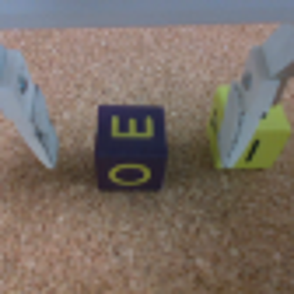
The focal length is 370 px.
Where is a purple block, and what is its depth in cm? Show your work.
Pixel: (131, 152)
Edges: (131, 106), (131, 187)
Span in the image = 187 - 106 = 81 px
True span ~ 4.2 cm
Distance = focal length * true span / span in the image = 370 * 4.2 / 81 = 19.2 cm
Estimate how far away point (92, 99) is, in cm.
24.3
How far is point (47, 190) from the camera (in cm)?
19.7
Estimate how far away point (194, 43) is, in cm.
29.0
